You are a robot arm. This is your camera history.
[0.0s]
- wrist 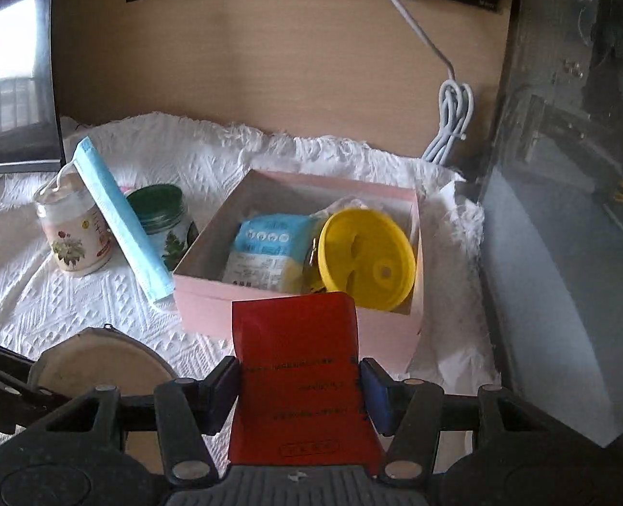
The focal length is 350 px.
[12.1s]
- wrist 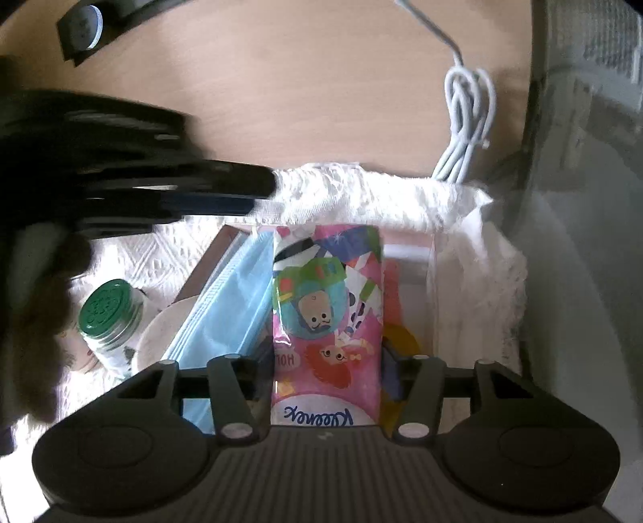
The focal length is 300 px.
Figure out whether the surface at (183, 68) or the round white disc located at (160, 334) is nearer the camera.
The round white disc located at (160, 334)
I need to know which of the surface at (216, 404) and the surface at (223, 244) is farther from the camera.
The surface at (223, 244)
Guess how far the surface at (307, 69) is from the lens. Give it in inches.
9.1 inches
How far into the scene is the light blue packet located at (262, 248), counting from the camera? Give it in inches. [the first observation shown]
11.9 inches
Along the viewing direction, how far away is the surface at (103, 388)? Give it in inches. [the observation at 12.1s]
8.8 inches
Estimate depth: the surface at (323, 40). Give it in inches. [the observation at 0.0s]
15.1 inches
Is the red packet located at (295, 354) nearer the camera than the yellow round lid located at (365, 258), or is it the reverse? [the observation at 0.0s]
The red packet
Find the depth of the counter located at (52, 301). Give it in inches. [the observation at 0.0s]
11.7 inches
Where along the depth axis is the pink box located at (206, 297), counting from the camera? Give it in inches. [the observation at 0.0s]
10.2 inches
